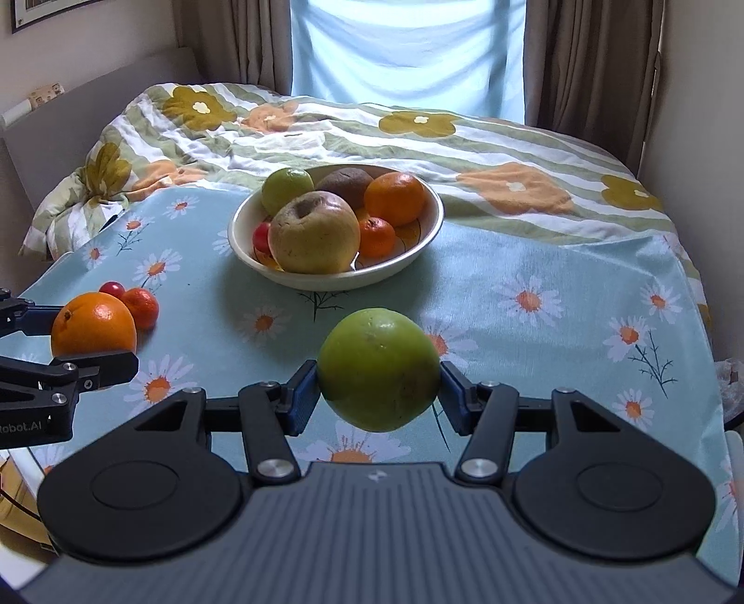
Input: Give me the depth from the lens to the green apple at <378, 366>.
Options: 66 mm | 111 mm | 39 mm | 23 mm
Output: 111 mm
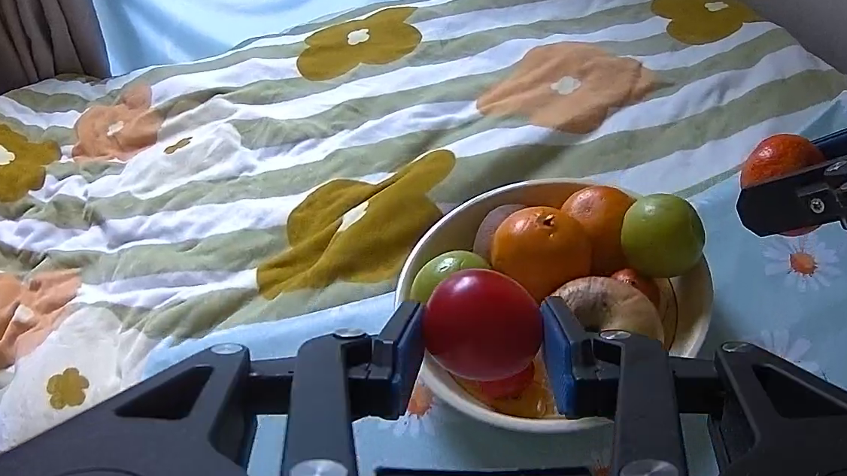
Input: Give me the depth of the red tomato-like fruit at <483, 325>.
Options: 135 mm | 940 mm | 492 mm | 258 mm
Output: 135 mm
